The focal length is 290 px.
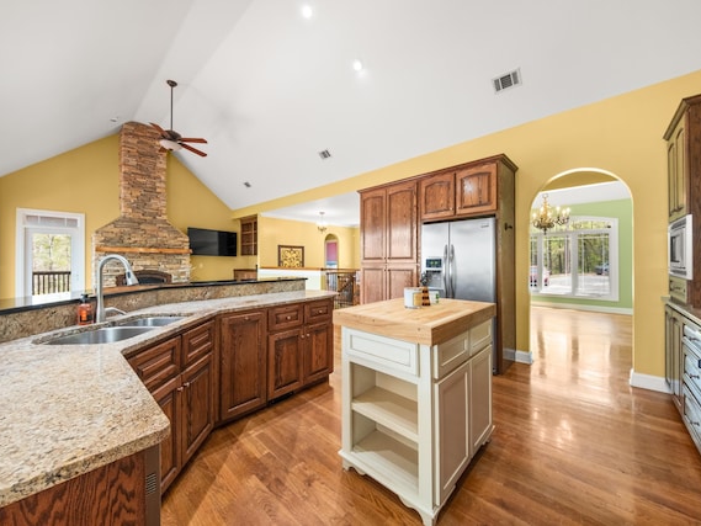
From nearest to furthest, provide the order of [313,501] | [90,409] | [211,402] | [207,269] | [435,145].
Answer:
[90,409] < [313,501] < [211,402] < [435,145] < [207,269]

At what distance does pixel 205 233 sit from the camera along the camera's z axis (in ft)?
25.8

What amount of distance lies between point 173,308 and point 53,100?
3.62 m

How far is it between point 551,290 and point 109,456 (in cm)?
897

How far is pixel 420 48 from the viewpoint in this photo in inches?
121

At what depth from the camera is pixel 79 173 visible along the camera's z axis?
620cm

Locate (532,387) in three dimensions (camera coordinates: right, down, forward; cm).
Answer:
(180, 123, 285)

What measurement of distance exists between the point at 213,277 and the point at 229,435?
687 centimetres

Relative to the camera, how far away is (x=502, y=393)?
2746 mm

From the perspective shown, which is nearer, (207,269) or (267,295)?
(267,295)

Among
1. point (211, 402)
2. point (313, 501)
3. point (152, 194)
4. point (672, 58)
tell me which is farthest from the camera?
point (152, 194)

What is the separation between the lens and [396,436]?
1870 millimetres

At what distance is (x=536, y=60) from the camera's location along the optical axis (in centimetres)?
284

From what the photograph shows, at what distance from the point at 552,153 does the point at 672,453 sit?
2903 millimetres

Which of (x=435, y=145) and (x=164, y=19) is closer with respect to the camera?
(x=164, y=19)

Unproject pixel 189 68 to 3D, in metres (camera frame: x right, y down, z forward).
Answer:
(-2.32, -2.81, 4.26)

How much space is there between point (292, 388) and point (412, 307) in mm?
1526

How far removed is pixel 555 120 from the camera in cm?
329

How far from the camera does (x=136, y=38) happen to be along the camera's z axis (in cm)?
326

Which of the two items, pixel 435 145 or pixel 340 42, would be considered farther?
pixel 435 145

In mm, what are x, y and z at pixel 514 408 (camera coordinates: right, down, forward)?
(1404, 1244, 2475)

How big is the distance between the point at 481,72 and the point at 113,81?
15.7ft

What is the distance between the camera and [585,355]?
3719mm
